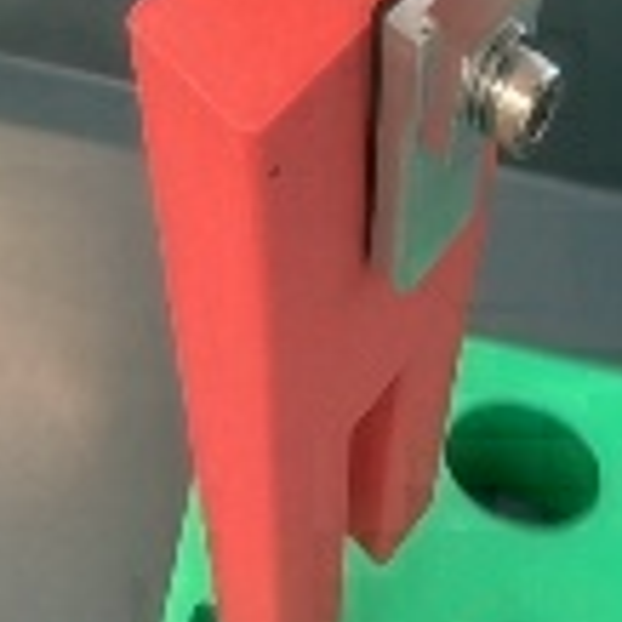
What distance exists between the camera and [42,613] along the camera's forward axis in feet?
1.106

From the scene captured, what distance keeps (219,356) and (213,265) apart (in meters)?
0.017

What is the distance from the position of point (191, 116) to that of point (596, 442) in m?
0.250

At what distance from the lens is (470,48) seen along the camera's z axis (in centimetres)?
11.2

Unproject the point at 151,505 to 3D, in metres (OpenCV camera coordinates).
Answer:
(-0.065, 0.059, 0.360)

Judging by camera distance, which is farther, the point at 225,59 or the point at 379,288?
the point at 379,288

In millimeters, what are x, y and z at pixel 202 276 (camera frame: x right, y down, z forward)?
(-16, -4, 129)

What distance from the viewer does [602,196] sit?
445mm

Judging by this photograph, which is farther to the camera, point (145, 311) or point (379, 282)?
point (145, 311)

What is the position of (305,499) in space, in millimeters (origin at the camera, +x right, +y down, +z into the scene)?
(-1, 27, 171)

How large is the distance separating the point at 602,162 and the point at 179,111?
36.7cm

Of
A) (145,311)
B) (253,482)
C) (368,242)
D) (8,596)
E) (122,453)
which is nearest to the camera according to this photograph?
(368,242)

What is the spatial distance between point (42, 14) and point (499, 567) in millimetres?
309

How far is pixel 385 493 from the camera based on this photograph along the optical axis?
212 mm

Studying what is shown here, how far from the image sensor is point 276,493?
16.0 centimetres

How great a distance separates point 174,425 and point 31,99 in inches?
6.59

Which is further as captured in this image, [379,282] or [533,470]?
[533,470]

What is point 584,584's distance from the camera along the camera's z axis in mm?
299

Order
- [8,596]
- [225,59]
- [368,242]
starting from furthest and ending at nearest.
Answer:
[8,596]
[368,242]
[225,59]

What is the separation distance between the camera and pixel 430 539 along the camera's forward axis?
304 mm

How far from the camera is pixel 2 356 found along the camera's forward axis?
388 millimetres

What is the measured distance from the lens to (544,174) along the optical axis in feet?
1.471

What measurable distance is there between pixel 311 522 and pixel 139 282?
0.247 meters
